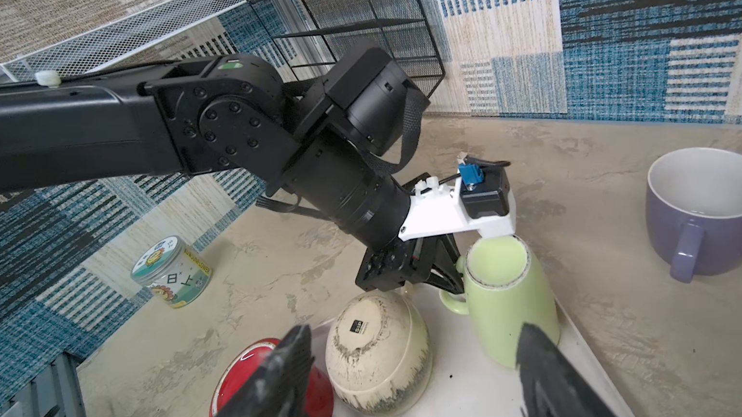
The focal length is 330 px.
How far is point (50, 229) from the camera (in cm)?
55.8
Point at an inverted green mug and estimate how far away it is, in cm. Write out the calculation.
Location: (509, 307)
Endpoints: (476, 329), (542, 269)
Apparent size = sqrt((542 - 476)^2 + (329 - 269)^2) = 89 px
Real size: about 7.9 cm
Depth = focal length * real size / apparent size = 330 * 7.9 / 89 = 29.3 cm
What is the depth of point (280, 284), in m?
0.516
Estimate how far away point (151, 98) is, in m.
0.185
